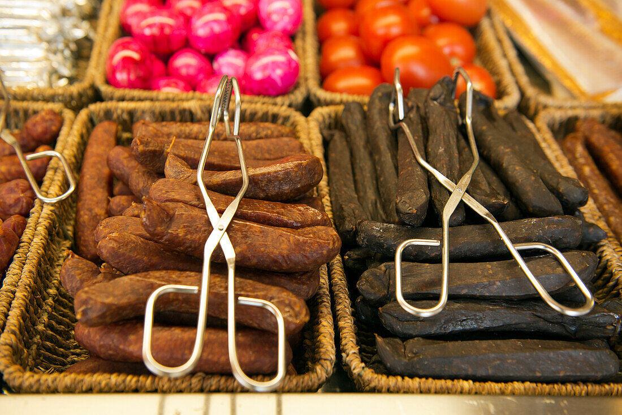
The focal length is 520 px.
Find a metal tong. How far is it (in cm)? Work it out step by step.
Position in the image: (207, 257)
Edges: (224, 75), (234, 376)
Size in the image = sqrt((234 - 224)^2 + (376 - 75)^2) = 301 px
Physical size ≈ 18.6 cm
Distance from the camera = focal length * physical size / size in the image = 520 * 18.6 / 301 = 32.1 cm
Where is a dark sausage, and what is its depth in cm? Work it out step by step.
Position in the image: (471, 236)
Edges: (359, 242), (581, 233)
Size in the image = sqrt((581 - 359)^2 + (242 - 233)^2) = 222 px
Physical size ≈ 16.9 cm
Distance from the camera = focal length * physical size / size in the image = 520 * 16.9 / 222 = 39.6 cm
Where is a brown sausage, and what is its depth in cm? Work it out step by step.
Position in the image: (144, 284)
Edges: (75, 297), (305, 304)
Size in the image = sqrt((305 - 75)^2 + (304 - 297)^2) = 230 px
Physical size ≈ 14.7 cm
Distance from the camera = focal length * physical size / size in the image = 520 * 14.7 / 230 = 33.2 cm
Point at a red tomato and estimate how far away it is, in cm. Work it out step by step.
Position in the image: (414, 62)
Edges: (381, 56), (451, 68)
Size in the image = sqrt((451 - 381)^2 + (68 - 56)^2) = 71 px
Physical size ≈ 8.1 cm
Distance from the camera = focal length * physical size / size in the image = 520 * 8.1 / 71 = 59.3 cm
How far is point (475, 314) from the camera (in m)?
0.372
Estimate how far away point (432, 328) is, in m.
0.372
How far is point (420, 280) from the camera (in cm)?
37.7
